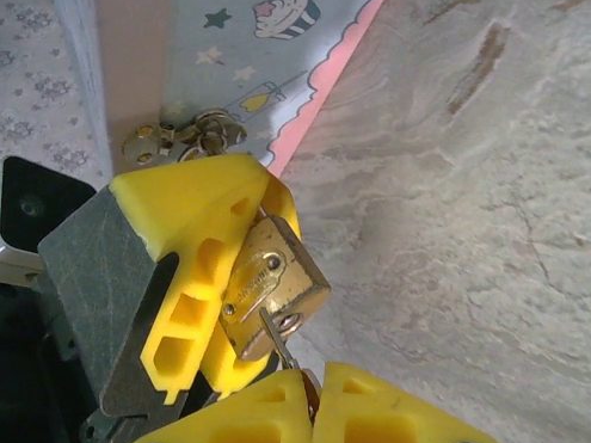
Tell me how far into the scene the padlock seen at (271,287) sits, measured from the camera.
11.6 cm
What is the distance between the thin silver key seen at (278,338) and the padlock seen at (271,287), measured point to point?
1.3 cm
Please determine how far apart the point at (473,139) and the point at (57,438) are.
12.5 cm
